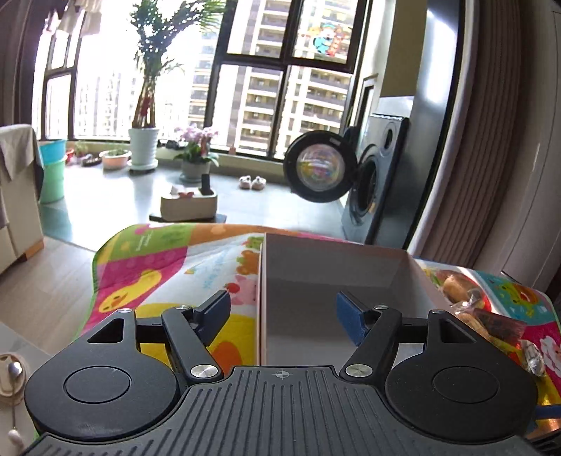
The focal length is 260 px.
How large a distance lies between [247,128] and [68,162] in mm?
2107

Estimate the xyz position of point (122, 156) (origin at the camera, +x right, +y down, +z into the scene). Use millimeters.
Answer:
(-1588, -752, 2156)

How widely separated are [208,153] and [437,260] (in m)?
2.017

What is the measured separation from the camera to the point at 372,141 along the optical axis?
1442 millimetres

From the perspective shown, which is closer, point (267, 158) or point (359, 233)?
point (359, 233)

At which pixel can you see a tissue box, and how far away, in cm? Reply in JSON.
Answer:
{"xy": [189, 205], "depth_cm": 100.1}

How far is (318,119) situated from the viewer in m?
2.363

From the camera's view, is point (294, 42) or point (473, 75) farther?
point (294, 42)

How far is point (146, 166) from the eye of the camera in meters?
2.162

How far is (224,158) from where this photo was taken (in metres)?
2.458

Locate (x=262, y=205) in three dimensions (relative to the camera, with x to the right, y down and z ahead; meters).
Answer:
(-0.153, -0.205, 1.977)

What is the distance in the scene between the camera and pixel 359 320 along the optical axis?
0.099 meters

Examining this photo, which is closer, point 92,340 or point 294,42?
point 92,340

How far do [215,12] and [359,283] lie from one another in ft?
9.309

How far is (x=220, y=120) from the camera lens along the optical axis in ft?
7.928

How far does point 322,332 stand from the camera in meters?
0.268

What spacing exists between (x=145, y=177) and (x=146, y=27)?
1534 mm

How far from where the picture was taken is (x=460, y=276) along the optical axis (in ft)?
1.394

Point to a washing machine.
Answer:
(368,182)
